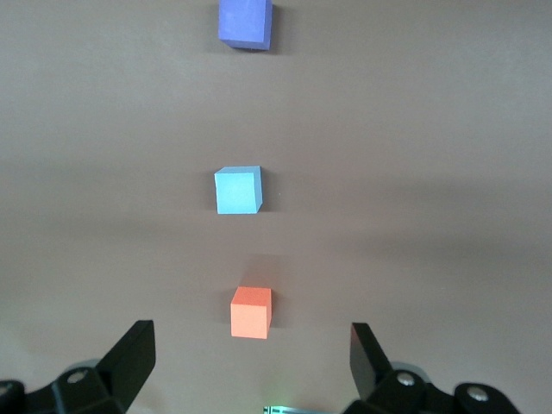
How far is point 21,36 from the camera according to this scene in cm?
51.4

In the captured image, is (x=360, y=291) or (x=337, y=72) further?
(x=360, y=291)

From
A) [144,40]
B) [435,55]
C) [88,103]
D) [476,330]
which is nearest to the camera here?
[435,55]

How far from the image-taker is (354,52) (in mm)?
475

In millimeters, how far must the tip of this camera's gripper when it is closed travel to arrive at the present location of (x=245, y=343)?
519

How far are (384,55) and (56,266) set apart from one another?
2.234 feet

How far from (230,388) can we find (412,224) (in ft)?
1.587

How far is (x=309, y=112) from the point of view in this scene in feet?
1.659

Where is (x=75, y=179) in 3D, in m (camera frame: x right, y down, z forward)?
(-0.352, -0.050, 0.575)

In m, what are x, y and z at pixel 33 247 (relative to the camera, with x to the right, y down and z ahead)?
(-0.462, 0.075, 0.623)

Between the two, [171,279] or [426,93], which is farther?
[171,279]

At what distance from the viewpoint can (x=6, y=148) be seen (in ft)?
1.869

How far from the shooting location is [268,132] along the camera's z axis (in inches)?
20.50

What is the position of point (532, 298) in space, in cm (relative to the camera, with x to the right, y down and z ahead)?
(42.7, 15.2, 55.5)

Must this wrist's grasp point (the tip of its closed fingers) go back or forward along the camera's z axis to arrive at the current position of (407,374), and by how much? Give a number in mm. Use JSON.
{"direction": "back", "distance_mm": 58}

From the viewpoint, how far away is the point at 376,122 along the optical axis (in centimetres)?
49.9

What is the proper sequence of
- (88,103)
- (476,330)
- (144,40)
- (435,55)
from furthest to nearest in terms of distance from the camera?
(476,330) → (88,103) → (144,40) → (435,55)

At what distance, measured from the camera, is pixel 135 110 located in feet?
1.740

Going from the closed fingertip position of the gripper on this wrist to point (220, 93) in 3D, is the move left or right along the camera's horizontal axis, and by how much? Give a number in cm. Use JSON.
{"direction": "left", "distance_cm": 7.8}

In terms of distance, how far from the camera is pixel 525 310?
0.562 m

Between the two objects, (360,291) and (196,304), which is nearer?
(360,291)

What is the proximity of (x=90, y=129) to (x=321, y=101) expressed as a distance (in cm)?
37.7

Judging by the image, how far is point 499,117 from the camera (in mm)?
481

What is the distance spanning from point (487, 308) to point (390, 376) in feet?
1.882

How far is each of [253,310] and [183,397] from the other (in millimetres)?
313

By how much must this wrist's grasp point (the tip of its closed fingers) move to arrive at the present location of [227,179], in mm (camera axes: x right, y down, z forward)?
(-63, -101, 323)

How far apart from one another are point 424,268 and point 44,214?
67.9 cm
